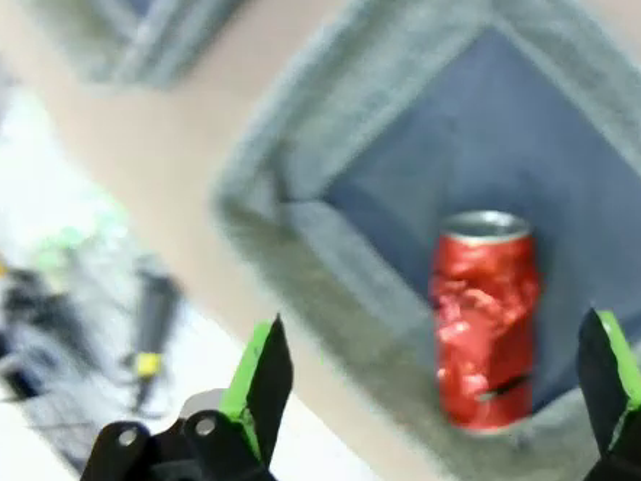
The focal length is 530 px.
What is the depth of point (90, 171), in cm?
40.1
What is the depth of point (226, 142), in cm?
35.4
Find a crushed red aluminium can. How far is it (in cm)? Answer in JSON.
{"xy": [485, 280], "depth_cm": 27.1}
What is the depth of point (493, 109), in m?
0.30
